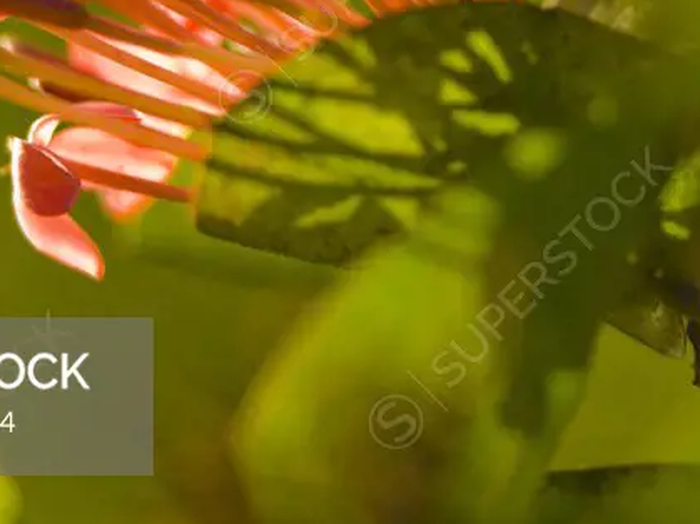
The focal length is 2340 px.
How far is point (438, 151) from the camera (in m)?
0.198
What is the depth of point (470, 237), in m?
0.186
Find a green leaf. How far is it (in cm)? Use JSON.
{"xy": [406, 122], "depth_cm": 19.6}
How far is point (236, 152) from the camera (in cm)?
19.9
